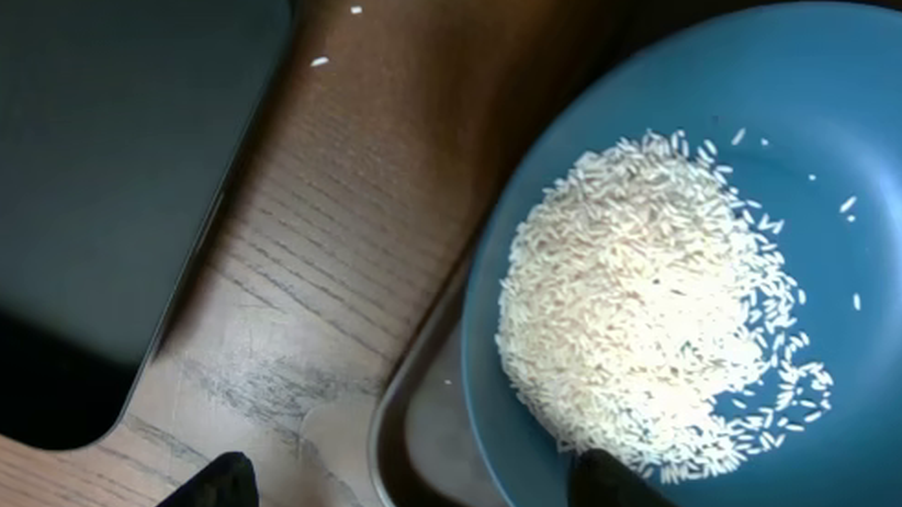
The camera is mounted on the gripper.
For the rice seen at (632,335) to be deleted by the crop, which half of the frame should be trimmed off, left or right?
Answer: right
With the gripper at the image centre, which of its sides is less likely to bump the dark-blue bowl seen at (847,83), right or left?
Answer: left
